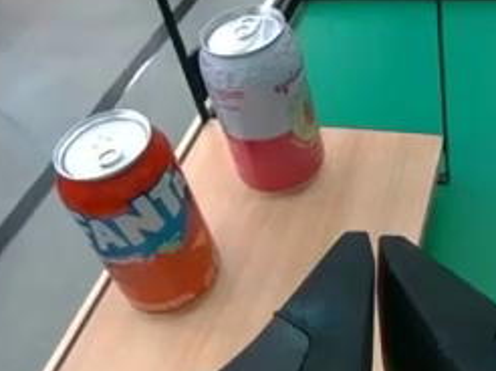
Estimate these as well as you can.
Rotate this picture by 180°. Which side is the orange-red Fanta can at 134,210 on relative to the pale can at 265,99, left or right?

Right

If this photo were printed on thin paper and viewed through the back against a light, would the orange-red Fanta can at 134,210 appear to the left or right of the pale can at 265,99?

Right

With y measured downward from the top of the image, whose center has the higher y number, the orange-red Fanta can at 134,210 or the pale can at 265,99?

The orange-red Fanta can

